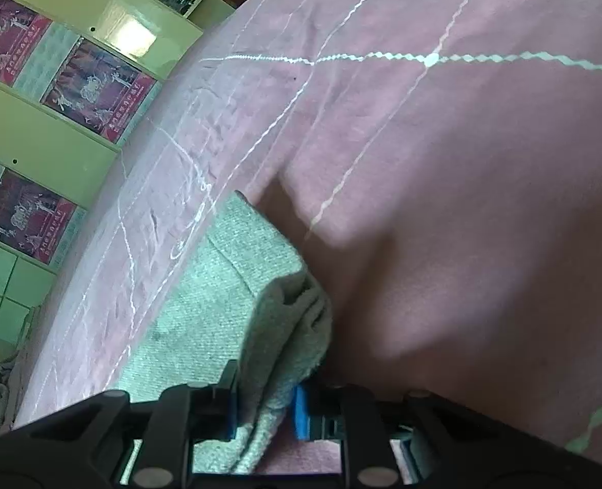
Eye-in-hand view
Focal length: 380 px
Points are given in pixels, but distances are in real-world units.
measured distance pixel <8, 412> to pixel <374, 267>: 64.0 inches.
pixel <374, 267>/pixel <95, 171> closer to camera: Pixel <374, 267>.
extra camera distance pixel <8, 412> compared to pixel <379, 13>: 31.4 inches.
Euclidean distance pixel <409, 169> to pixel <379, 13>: 7.8 inches.
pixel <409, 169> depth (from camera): 7.1 inches.
